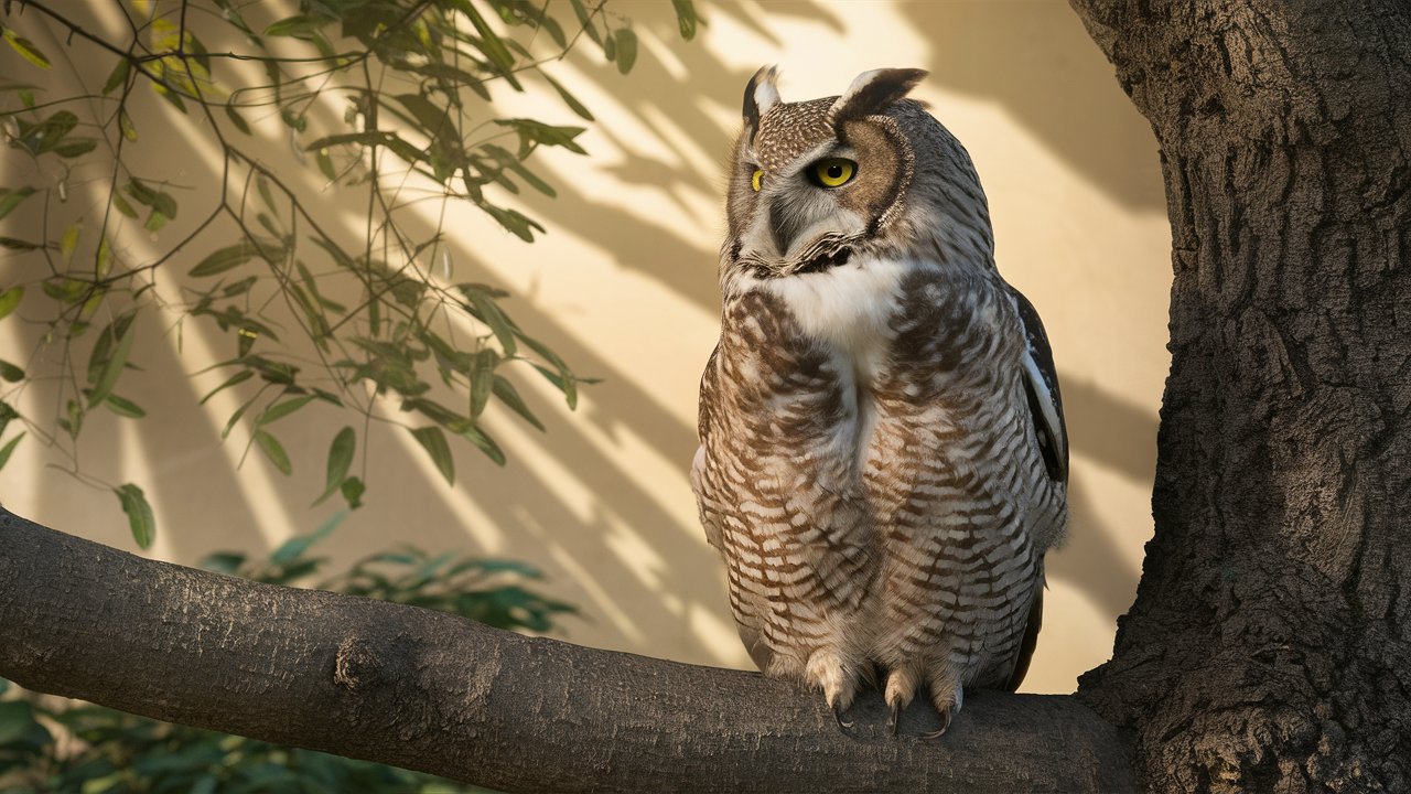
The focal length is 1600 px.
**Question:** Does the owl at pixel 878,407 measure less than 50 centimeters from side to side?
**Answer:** Yes

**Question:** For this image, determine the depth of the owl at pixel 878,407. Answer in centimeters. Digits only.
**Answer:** 111.8

